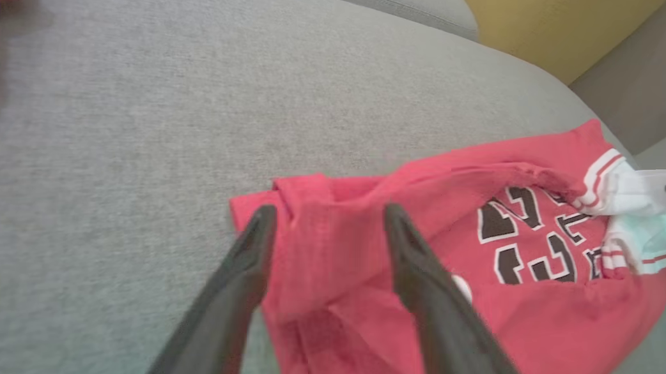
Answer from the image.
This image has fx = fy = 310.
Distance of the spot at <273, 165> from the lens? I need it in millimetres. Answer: It's 162 mm away.
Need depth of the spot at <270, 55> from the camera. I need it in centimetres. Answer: I'd say 21.1 cm.
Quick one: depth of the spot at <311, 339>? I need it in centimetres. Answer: It's 12.2 cm away.
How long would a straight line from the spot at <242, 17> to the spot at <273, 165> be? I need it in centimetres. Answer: About 13.4 cm, straight-line.
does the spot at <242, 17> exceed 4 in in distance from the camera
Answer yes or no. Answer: Yes
